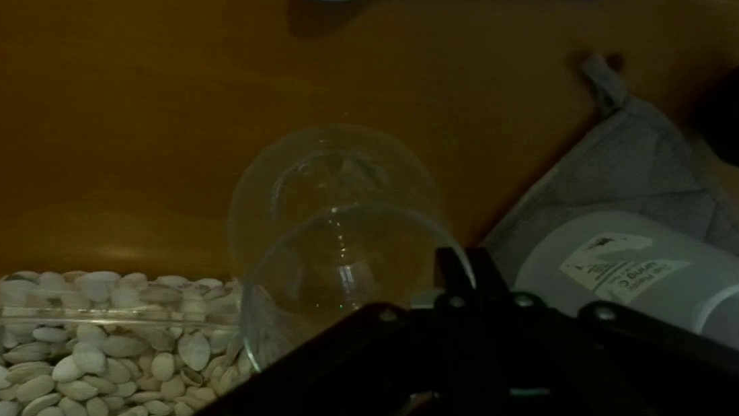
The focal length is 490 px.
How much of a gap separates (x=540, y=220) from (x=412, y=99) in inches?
4.30

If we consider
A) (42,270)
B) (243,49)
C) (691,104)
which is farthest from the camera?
(691,104)

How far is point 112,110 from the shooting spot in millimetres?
240

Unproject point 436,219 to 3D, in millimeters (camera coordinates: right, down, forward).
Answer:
(40, 7, 293)

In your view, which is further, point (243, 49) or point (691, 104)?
point (691, 104)

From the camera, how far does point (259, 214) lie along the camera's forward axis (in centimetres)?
26.9

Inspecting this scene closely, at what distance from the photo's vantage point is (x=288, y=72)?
24.7 cm

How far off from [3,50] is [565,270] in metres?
0.288

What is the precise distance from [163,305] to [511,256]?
0.200 metres

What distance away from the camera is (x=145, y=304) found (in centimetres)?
25.1

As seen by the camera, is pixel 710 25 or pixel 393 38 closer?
pixel 393 38

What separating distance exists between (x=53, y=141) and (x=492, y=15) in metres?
0.225

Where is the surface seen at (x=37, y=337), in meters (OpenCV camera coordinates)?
(-0.160, 0.063, 0.239)

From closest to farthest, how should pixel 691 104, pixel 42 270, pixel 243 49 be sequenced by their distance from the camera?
pixel 243 49 < pixel 42 270 < pixel 691 104

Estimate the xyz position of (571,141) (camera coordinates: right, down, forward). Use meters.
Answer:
(0.119, -0.039, 0.289)

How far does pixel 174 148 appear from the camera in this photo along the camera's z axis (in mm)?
251

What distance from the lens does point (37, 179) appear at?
0.808 ft

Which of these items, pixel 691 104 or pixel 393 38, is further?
pixel 691 104

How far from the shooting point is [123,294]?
252 millimetres

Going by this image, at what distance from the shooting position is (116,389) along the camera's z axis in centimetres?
25.6

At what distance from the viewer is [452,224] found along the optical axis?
0.975 ft

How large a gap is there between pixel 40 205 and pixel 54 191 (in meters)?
0.011

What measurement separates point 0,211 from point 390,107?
0.203 m
